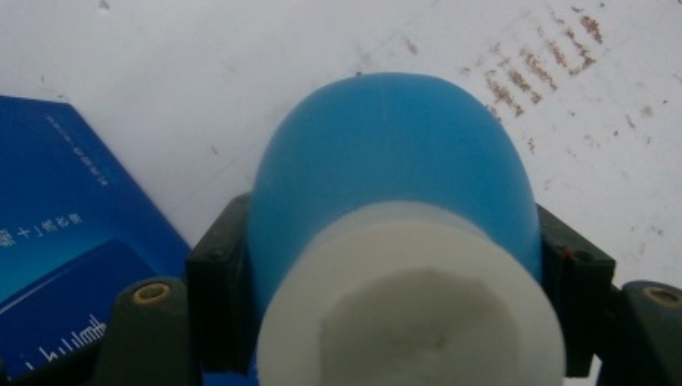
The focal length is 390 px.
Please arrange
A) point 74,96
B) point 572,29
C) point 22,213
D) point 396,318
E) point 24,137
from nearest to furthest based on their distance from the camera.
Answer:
point 396,318 → point 22,213 → point 24,137 → point 572,29 → point 74,96

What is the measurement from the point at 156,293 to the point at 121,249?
0.444 ft

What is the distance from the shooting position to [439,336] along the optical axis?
0.177ft

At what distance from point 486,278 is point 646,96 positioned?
0.22 meters

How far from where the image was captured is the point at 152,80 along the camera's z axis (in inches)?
8.80

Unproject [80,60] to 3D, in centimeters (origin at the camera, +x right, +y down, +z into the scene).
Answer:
(-15.2, -7.7, 22.4)

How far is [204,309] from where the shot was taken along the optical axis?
0.07 m

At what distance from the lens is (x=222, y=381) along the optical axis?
19.0 cm

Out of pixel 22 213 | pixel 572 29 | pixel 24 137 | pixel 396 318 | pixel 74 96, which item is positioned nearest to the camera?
pixel 396 318

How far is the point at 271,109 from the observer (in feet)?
0.73

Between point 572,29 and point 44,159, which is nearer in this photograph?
point 44,159

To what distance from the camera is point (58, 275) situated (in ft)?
0.49

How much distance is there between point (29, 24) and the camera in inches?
8.78

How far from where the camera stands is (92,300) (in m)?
0.15

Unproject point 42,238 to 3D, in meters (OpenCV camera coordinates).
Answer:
(-0.118, 0.018, 0.153)

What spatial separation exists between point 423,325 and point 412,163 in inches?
1.15

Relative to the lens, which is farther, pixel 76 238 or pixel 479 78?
pixel 479 78

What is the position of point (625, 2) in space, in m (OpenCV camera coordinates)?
(0.148, -0.100, 0.203)

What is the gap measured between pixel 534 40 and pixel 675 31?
0.07 m

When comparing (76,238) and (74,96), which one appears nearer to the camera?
(76,238)

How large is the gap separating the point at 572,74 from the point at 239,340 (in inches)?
8.57

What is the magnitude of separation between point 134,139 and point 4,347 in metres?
0.14

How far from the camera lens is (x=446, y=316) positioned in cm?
5.4
